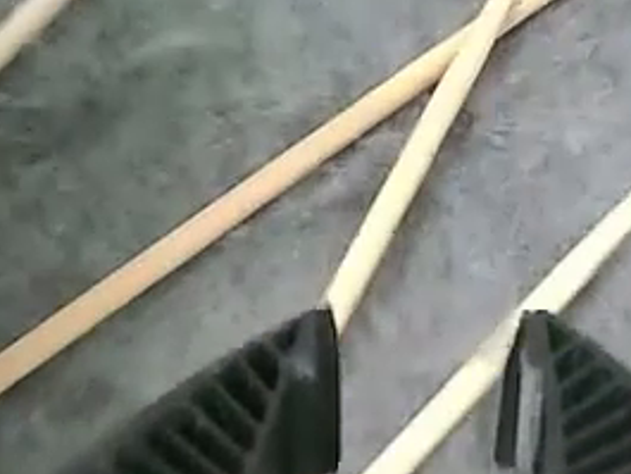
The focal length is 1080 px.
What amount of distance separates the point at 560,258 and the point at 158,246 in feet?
0.251

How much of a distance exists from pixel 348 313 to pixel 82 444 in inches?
2.06

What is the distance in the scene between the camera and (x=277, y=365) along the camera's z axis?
0.388 ft

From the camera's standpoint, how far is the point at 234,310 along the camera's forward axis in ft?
0.670

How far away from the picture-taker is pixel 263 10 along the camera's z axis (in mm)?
220

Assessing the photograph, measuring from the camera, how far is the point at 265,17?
8.66 inches

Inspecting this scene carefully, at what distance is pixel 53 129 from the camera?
0.214 m

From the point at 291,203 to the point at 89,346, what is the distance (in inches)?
1.79

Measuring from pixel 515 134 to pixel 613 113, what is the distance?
0.068 ft

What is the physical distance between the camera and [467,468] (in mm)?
196

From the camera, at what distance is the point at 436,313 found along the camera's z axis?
0.204 meters

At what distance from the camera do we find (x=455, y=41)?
0.215 metres

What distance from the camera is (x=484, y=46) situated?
213 mm

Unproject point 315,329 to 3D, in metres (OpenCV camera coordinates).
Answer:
(0.000, 0.010, 0.123)

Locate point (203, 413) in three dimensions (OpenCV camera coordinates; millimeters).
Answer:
(-11, 17, 111)

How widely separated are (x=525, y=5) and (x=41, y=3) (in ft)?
0.323

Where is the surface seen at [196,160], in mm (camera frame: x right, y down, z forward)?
(-23, -15, 212)

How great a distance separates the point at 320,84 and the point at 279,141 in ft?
0.048
